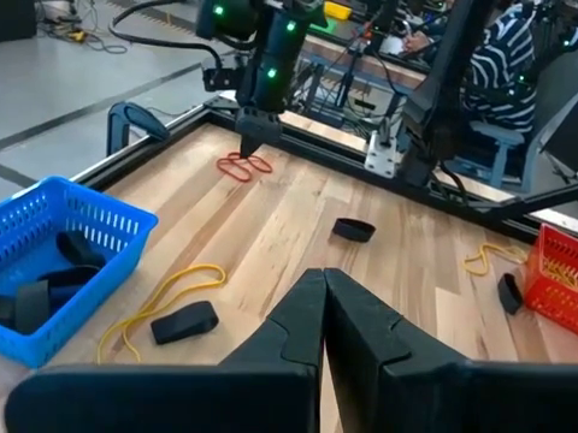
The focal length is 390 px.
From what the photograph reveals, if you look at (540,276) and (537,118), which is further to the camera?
(537,118)

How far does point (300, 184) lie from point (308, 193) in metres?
0.023

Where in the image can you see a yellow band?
(161,295)

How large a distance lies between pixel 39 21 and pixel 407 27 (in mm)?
3169

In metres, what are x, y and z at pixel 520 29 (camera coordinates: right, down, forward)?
(0.966, -0.780, 1.612)

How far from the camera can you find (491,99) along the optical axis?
169.0cm

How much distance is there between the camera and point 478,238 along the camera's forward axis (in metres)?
0.599

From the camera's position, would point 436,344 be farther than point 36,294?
No

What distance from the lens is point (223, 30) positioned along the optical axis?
446 mm

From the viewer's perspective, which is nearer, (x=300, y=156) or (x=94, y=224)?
(x=94, y=224)

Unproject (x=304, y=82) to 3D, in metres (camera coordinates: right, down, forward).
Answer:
(0.096, -0.856, 2.495)

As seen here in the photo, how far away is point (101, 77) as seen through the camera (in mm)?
2906

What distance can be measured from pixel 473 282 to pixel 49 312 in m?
0.471

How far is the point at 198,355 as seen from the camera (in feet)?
1.047

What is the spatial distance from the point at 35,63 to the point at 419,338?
11.467ft

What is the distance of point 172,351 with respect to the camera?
0.316 meters

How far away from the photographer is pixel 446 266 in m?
0.516

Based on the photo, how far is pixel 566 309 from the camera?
0.460 metres
